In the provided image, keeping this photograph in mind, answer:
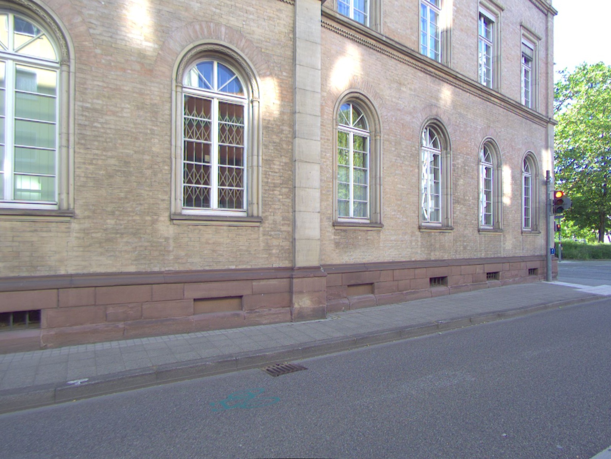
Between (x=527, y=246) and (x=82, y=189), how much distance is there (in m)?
14.3

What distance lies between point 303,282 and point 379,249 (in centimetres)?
264

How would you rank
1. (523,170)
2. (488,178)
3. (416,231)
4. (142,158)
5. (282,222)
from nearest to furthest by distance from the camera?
1. (142,158)
2. (282,222)
3. (416,231)
4. (488,178)
5. (523,170)

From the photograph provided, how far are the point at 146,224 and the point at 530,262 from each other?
13.4 m

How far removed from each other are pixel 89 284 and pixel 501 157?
1255 centimetres

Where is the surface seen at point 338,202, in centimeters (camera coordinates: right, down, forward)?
(75, -57, 852)

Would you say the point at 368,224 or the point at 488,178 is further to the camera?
the point at 488,178

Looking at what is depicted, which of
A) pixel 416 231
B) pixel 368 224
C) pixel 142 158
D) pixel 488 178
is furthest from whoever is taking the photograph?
pixel 488 178

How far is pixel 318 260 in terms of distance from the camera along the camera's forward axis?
25.3 ft

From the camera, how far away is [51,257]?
16.7 feet

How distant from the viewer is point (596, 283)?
13163mm

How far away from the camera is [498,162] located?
12.6 m

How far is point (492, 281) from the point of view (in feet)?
39.3

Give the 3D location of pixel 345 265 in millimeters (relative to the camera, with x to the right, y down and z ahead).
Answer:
(837, 745, 8046)

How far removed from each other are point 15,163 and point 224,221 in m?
3.16

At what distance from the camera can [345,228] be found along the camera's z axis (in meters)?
8.17

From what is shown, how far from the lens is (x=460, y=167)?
11201 mm

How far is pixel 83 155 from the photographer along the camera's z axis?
5336mm

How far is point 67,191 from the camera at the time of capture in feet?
17.0

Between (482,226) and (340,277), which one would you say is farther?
(482,226)

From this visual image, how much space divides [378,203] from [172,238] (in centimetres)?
483

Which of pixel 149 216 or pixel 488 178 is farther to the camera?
pixel 488 178

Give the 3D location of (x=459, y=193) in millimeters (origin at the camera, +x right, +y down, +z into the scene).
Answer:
(4501, -1008, 11099)
